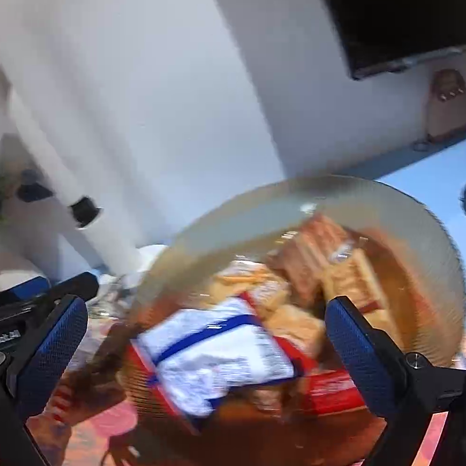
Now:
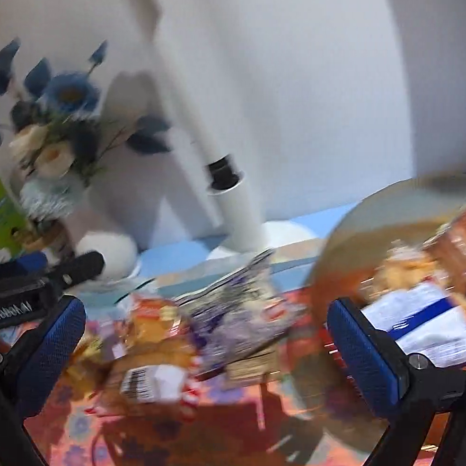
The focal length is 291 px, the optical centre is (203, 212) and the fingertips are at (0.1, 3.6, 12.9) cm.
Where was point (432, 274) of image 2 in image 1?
[255, 287]
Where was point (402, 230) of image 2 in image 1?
[252, 241]
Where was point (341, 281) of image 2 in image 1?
[177, 298]
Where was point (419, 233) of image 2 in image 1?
[270, 242]
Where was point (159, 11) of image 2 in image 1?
[9, 83]
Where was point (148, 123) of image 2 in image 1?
[29, 175]
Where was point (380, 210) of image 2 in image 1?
[222, 225]
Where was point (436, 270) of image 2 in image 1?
[269, 282]
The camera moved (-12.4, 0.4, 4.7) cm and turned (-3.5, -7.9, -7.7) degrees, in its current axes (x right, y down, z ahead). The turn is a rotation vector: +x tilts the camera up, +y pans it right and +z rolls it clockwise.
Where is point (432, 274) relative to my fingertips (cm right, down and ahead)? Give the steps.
In image 1: (255, 287)
Lens distortion: too large to triangulate
Depth ~ 18.6 cm
Right of the camera ~ 19.5 cm
Down from the camera ~ 5.3 cm
Offset = (right, down, depth) - fingertips = (19.5, 5.3, 18.6) - (0.1, 3.6, 12.9) = (19.4, 1.7, 5.7) cm
Would closing now pinch that exact spot? no
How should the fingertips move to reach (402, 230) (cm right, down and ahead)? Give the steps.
In image 1: (252, 241)
Lens distortion: too large to triangulate
Depth ~ 25.3 cm
Right of the camera ~ 20.9 cm
Down from the camera ~ 1.9 cm
Offset = (right, down, depth) - fingertips = (20.9, 1.9, 25.3) - (0.1, 3.6, 12.9) = (20.8, -1.7, 12.4) cm
Would closing now pinch that exact spot? no
